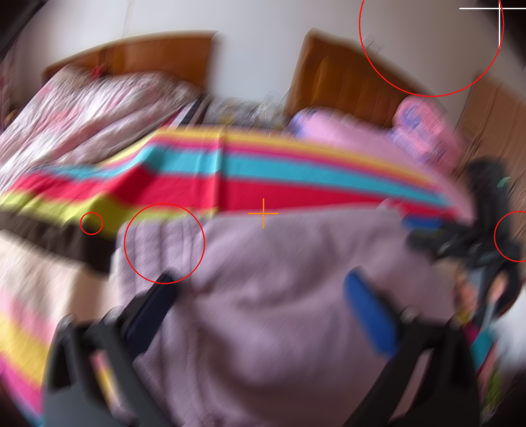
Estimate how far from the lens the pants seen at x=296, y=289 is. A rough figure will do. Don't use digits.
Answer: eleven centimetres
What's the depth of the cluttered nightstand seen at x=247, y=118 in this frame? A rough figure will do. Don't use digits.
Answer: one hundred four centimetres
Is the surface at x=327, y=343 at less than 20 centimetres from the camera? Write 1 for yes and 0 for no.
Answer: 1
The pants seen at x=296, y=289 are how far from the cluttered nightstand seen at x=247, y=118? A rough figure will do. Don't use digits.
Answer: one hundred eleven centimetres
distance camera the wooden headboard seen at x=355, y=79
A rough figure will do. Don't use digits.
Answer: one hundred eleven centimetres
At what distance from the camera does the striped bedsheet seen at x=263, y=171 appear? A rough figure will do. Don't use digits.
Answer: twenty-eight centimetres
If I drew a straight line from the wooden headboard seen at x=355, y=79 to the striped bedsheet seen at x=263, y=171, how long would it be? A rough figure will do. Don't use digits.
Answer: one hundred forty-one centimetres
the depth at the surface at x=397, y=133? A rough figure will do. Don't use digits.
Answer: one hundred twenty-five centimetres
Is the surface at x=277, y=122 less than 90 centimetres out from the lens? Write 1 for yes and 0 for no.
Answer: 0
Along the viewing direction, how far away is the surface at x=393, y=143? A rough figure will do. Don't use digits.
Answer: one hundred fourteen centimetres
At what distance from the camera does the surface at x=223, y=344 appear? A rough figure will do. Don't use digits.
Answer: eight centimetres
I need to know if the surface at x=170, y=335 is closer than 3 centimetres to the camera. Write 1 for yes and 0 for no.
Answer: 0
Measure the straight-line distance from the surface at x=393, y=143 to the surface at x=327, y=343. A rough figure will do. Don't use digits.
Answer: one hundred forty-nine centimetres
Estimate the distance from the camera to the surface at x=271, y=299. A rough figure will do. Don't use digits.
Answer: ten centimetres
